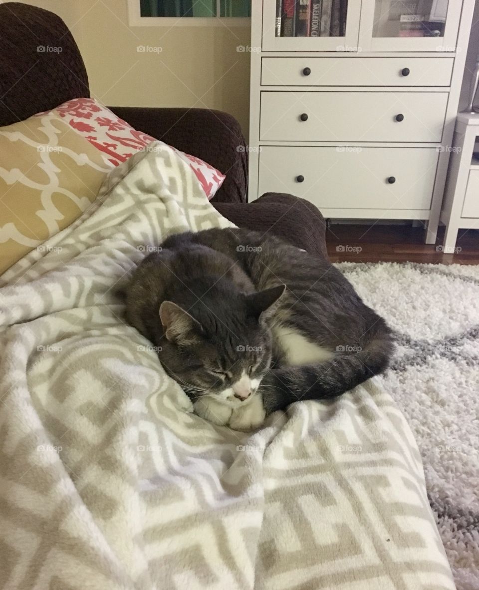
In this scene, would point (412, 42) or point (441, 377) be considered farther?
point (412, 42)

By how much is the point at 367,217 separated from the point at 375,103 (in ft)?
2.07

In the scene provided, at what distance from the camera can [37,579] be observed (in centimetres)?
46

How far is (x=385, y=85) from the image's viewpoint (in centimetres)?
236

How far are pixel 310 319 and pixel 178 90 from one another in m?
2.38

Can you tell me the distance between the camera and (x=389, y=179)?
253cm

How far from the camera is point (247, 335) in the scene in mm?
943

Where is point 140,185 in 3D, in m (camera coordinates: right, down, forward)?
(-0.24, -0.27, 1.09)

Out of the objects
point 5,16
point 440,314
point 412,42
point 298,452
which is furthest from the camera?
point 412,42

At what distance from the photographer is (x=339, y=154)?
2.51m

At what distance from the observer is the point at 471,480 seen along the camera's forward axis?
1.03 meters

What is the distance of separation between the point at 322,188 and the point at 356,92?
1.74 feet

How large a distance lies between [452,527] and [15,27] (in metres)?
1.77

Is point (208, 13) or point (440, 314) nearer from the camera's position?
point (440, 314)

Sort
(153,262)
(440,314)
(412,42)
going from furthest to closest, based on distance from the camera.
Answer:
(412,42), (440,314), (153,262)

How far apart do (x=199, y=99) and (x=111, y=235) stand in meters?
2.22

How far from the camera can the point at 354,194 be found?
2.60 meters

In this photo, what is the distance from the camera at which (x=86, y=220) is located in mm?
1018

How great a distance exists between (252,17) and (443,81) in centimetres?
105

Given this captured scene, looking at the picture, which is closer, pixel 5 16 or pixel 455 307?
pixel 5 16

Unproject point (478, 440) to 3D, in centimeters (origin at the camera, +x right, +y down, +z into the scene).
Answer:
(62, 38, 115)

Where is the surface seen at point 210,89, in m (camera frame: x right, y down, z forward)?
(-0.19, -1.33, 2.87)

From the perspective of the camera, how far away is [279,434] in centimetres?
74
